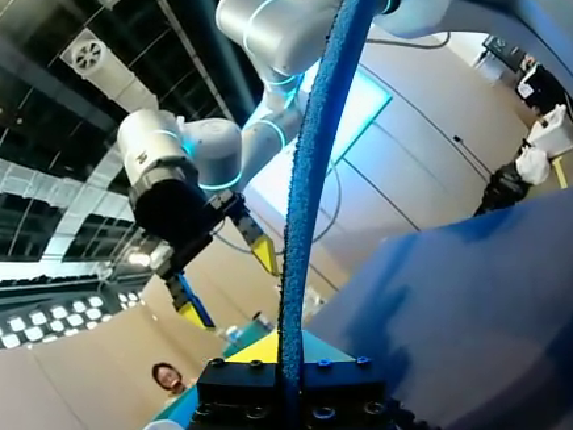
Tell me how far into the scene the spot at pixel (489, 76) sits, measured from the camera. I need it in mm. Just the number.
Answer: 1889
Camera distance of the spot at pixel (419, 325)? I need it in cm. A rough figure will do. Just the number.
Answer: 32
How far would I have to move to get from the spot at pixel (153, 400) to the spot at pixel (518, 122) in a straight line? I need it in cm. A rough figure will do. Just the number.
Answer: 419
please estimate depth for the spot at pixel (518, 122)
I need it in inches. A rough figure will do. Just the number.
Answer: 73
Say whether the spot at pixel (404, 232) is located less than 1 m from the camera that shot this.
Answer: Nope
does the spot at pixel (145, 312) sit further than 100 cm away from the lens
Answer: Yep
